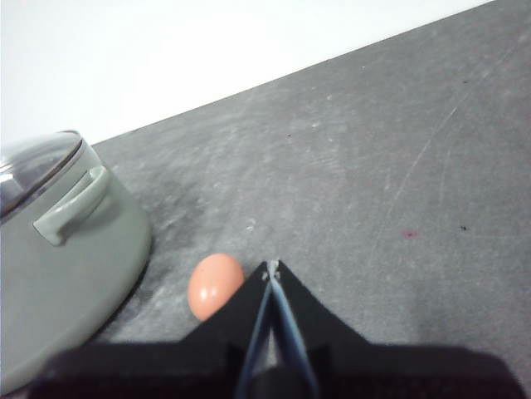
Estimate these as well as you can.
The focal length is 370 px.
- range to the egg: 28.6 centimetres
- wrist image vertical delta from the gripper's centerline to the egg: 8.8 centimetres down
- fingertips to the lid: 40.7 centimetres
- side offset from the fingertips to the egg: 4.2 centimetres left
